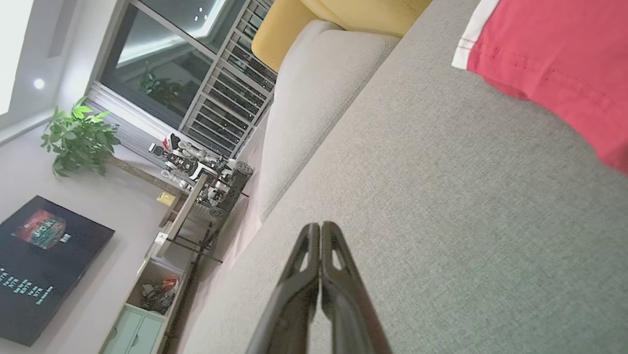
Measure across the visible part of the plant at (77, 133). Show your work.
True span ≈ 70.0 cm
Opposite edges: (66, 111), (96, 172)
Apparent span = sqrt((96 - 66)^2 + (172 - 111)^2) = 68 px
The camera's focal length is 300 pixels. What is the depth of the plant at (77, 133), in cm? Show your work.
Depth = focal length * true span / apparent span = 300 * 70.0 / 68 = 308.8 cm
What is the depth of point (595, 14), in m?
0.129
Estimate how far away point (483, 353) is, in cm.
15.7
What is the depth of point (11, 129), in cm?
304.0
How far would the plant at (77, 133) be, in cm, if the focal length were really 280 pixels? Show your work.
Depth = focal length * true span / apparent span = 280 * 70.0 / 68 = 288.2 cm
